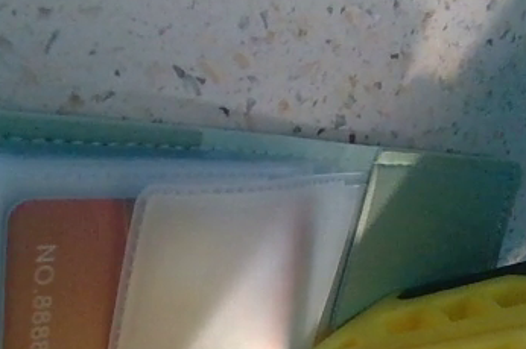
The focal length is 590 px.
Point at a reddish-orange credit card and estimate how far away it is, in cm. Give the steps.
Pixel: (66, 243)
Endpoints: (4, 327), (108, 333)
Size in the image = √((108 - 4)² + (333 - 327)²) = 104 px
Physical size ≈ 1.6 cm
Distance from the camera = focal length × physical size / size in the image = 590 × 1.6 / 104 = 9.1 cm
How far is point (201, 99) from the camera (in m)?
0.099
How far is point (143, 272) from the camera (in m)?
0.093
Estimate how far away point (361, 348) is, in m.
0.123
